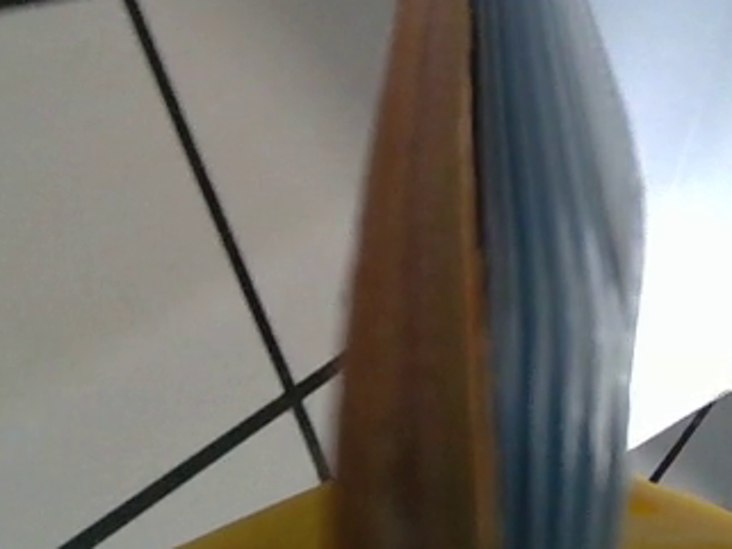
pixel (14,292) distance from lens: 17 centimetres.
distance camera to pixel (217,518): 20 centimetres.
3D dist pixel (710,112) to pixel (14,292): 13 centimetres.
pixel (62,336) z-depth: 18 centimetres.
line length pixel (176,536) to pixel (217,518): 1 centimetre.
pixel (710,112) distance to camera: 12 centimetres.
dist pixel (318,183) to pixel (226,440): 7 centimetres.
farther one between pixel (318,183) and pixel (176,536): Pixel (318,183).
